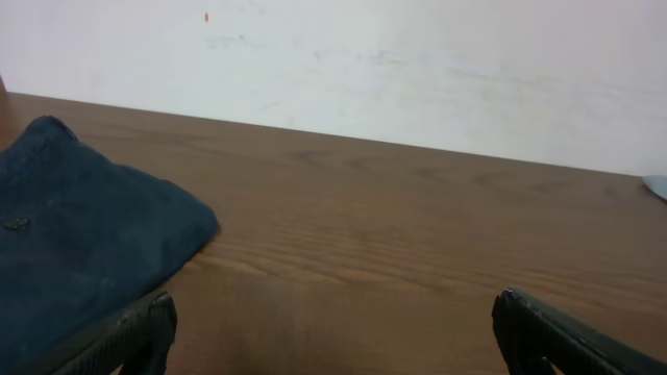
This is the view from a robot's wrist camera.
1. Is 0.2 m more than the distance from the fingertips to the navy garment located at <105, 227>? Answer in JSON.
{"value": false}
